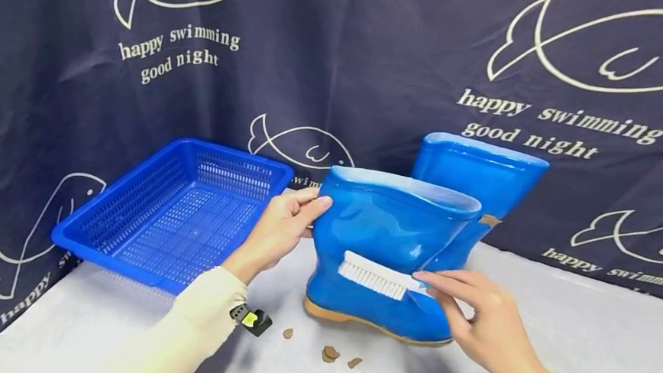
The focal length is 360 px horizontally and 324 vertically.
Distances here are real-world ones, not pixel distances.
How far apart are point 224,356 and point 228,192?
0.378m

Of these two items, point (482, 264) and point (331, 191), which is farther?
point (482, 264)

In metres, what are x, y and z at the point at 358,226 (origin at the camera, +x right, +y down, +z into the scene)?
(0.032, 0.054, 0.438)

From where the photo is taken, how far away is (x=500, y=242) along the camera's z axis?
72.8 centimetres

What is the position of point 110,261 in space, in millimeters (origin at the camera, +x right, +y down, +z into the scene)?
(-307, 115, 463)

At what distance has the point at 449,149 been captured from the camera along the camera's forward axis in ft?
1.686

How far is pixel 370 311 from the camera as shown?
0.515 m

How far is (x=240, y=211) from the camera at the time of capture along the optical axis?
0.715 metres

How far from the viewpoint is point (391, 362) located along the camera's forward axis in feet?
1.666

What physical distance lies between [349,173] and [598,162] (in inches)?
15.85

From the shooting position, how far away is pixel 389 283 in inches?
16.31

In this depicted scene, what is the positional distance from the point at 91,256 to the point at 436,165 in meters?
0.508

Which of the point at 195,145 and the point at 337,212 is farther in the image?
the point at 195,145

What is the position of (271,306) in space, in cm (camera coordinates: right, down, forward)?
(-9.5, 21.2, 55.2)

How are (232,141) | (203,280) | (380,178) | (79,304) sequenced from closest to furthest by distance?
(203,280) → (380,178) → (79,304) → (232,141)

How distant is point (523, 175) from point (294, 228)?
0.326 meters

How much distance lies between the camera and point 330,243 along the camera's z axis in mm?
451

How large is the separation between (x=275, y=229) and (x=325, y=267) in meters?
0.128

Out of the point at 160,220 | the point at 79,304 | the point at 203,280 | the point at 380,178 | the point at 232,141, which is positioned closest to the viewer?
the point at 203,280

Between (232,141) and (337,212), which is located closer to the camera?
(337,212)

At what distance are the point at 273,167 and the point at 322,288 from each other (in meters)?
0.298

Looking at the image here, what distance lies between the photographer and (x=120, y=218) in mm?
598

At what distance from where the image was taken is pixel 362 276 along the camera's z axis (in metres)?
0.412
